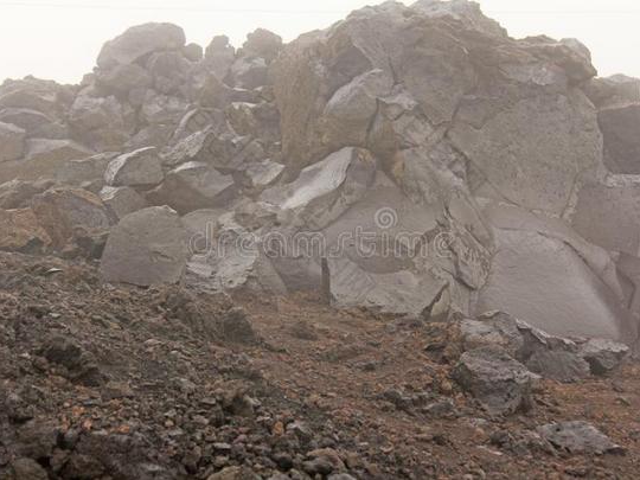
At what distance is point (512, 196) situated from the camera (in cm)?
1825

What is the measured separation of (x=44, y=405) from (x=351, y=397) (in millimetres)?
4323

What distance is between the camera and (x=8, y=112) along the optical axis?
73.8 feet

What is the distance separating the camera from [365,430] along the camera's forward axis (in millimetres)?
7609

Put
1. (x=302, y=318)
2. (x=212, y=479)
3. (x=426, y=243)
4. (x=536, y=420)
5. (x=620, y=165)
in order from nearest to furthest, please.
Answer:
(x=212, y=479), (x=536, y=420), (x=302, y=318), (x=426, y=243), (x=620, y=165)

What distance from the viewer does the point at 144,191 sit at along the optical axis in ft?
57.4

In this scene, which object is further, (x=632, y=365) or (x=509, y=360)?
(x=632, y=365)

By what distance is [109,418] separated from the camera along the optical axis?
6320 mm

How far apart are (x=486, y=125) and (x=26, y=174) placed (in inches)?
585

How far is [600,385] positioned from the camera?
12.1m

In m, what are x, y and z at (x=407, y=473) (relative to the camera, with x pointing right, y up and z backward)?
(0.97, -2.59, -6.74)

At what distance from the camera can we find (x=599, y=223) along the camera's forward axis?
18.2 metres

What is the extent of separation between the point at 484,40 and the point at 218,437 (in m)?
16.6

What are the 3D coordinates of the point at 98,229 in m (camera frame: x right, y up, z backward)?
(-5.43, 0.26, -14.94)

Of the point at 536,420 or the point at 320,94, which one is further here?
the point at 320,94

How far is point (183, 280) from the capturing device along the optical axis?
45.6 ft

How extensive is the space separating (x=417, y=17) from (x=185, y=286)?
12.0m

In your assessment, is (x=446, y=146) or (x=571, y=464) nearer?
(x=571, y=464)

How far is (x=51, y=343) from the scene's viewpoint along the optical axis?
7469mm

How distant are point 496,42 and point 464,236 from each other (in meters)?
6.93

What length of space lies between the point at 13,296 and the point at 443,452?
6317mm

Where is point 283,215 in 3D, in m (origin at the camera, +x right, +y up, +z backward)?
(-0.98, 0.67, -16.42)

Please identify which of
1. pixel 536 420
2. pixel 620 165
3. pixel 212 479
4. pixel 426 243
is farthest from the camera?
pixel 620 165
